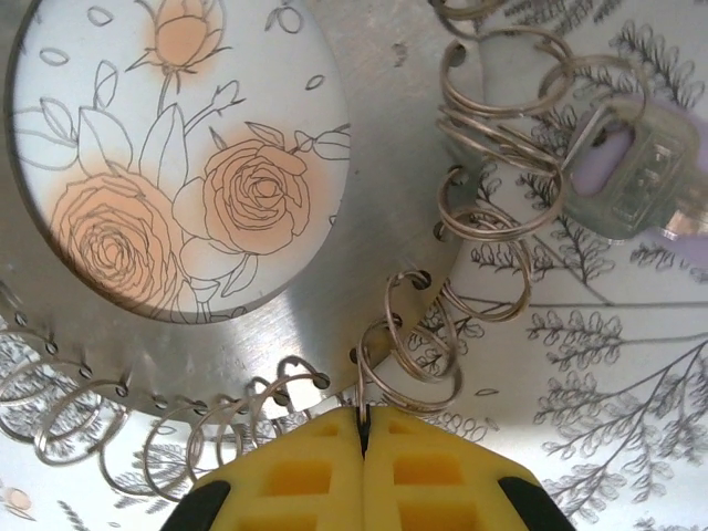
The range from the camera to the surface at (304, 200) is 9.7 cm.
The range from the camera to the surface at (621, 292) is 8.8 cm.
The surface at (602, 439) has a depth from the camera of 9.5 cm.
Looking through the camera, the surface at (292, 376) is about 10.6 cm away.
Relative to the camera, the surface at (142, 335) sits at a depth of 11.2 cm.
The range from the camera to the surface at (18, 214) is 11.1 cm.
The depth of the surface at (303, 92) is 9.2 cm.
